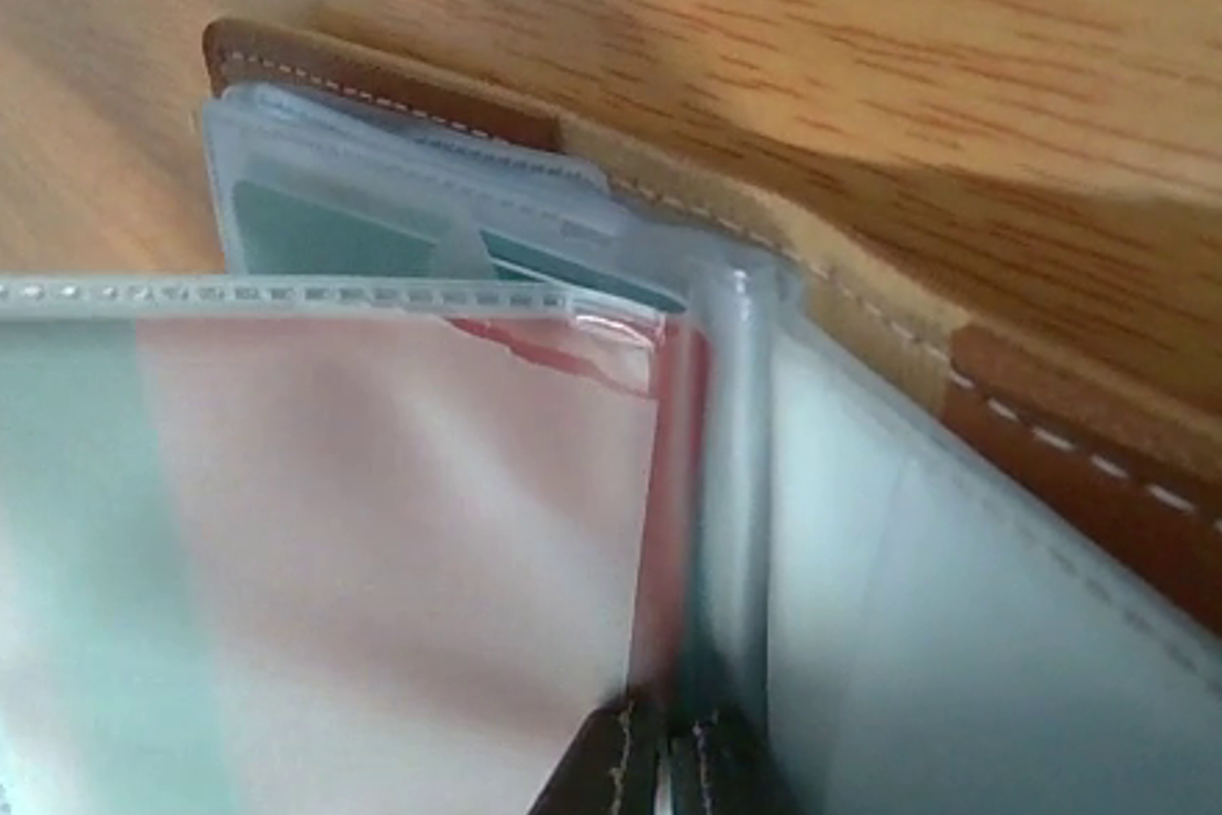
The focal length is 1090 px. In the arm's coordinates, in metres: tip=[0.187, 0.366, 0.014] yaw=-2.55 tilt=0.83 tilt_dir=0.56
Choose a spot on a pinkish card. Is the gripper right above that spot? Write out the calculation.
Pinkish card: pixel (419, 636)
Going straight down, the gripper lands at: (666, 763)
Offset right in the picture ~ -0.018 m
Offset up in the picture ~ 0.009 m
Picture right, in the arm's axes = (cos(yaw), sin(yaw)) = (cos(-2.55), sin(-2.55)) = (-0.830, -0.558)
Picture up, in the arm's axes = (-sin(yaw), cos(yaw)) = (0.558, -0.830)
Move = offset right * picture right + offset up * picture up = -0.018 * (-0.830, -0.558) + 0.009 * (0.558, -0.830) = (0.020, 0.003) m
Target = tip + move = (0.187, 0.366) + (0.020, 0.003) = (0.207, 0.369) m
Length of the move = sqrt(0.020**2 + 0.003**2) = 0.02022 m
Lined up (within 0.02 m)? 0.02022 >= 0.02, so no
